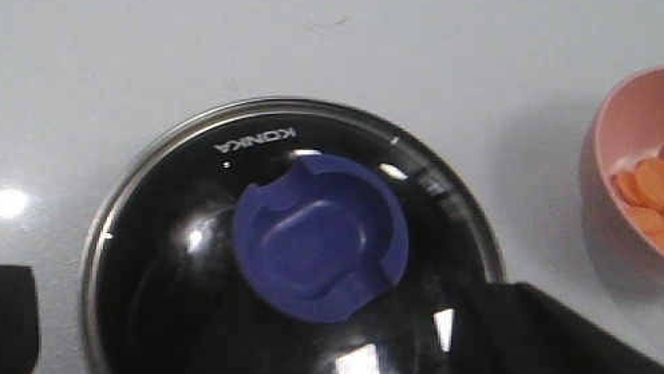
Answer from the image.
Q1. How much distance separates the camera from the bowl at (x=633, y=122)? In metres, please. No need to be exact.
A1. It's roughly 0.38 metres from the lens.

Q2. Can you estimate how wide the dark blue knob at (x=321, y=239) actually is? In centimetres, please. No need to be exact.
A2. Maybe 6 centimetres.

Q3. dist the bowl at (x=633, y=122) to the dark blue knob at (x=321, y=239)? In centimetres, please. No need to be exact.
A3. Straight line: 25 centimetres.

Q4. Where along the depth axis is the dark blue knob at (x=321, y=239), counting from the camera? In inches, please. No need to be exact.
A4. I'd estimate 9 inches.

